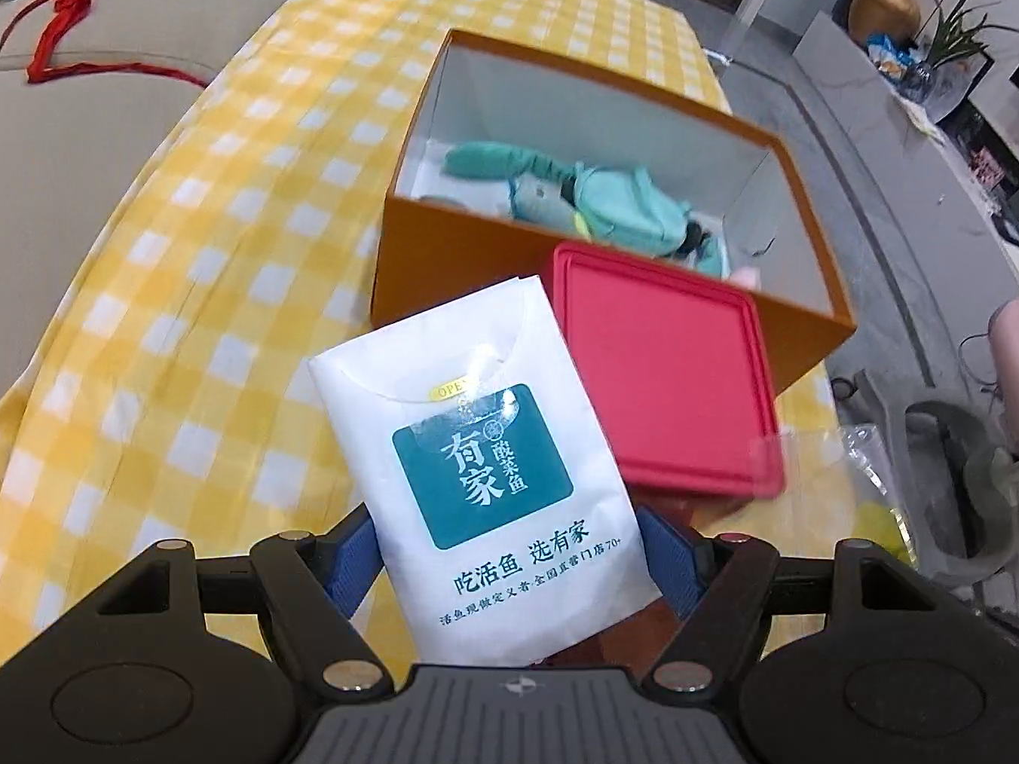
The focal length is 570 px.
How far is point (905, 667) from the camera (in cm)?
5.1
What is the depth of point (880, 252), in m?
1.39
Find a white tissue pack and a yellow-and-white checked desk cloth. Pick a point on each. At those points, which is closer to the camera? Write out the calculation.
White tissue pack: pixel (460, 410), depth ≈ 13.2 cm
Yellow-and-white checked desk cloth: pixel (163, 410), depth ≈ 28.2 cm
Depths: 13.2 < 28.2
Closer to the camera: white tissue pack
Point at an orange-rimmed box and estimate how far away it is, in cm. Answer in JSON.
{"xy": [573, 111], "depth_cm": 41.9}
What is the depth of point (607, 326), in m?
0.25
